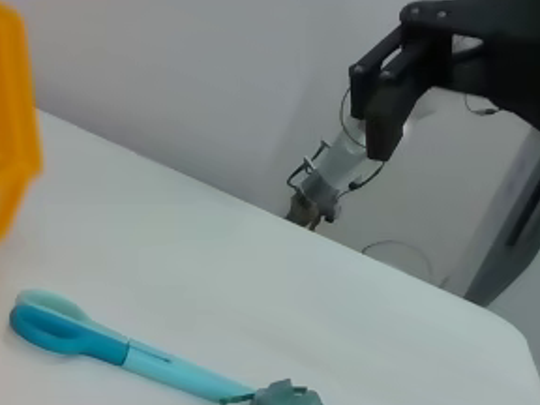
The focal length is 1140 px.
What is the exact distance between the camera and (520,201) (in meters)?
2.063

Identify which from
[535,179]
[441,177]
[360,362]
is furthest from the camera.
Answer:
[441,177]

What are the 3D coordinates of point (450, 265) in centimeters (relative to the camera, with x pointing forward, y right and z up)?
(233.1, 35.8, -12.6)

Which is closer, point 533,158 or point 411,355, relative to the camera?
point 411,355

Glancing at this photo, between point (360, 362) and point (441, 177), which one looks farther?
point (441, 177)

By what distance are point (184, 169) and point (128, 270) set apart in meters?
0.261

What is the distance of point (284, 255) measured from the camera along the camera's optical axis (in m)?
0.730

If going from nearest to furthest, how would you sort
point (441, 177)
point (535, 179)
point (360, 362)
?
point (360, 362), point (535, 179), point (441, 177)

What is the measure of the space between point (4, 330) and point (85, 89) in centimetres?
38.2

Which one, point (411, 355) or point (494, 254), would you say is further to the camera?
point (494, 254)

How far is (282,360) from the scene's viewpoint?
57.7 centimetres

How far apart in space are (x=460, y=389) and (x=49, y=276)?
243 mm

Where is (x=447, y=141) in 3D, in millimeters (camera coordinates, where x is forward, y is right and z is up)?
(2275, 342, 118)

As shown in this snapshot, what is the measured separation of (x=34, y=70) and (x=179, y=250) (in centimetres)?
24.5

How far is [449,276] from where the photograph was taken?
2236mm

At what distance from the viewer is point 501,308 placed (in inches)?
81.23

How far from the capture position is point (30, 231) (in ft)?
1.943

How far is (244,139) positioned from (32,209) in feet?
0.838

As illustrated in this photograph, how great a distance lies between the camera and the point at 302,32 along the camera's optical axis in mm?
824

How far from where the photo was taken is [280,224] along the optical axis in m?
0.790

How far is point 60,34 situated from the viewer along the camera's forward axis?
82.4 cm

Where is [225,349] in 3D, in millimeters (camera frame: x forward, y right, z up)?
(560, -21, -72)

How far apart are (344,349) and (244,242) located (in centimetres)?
12.1
